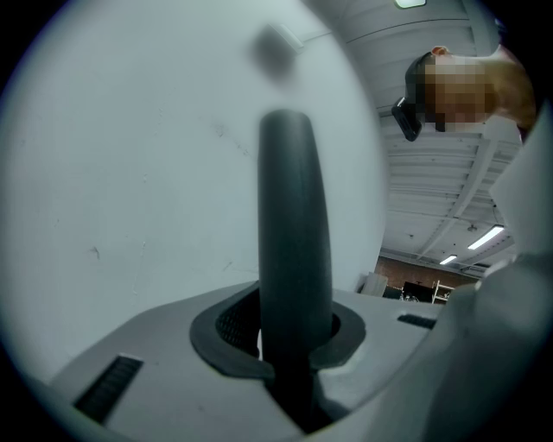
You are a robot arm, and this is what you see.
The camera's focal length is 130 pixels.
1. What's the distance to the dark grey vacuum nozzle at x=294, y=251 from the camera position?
I'd estimate 0.058 m.
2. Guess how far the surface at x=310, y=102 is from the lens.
Its depth is about 0.235 m.
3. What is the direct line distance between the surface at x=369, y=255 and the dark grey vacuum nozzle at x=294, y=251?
Around 1.169 m, point to point.
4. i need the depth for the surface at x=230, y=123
Maybe 0.143 m.
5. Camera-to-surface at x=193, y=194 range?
It's roughly 0.132 m from the lens.
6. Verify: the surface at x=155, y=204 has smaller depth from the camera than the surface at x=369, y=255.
yes
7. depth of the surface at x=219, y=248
Roughly 0.160 m.
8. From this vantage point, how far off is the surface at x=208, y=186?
Looks like 0.142 m.
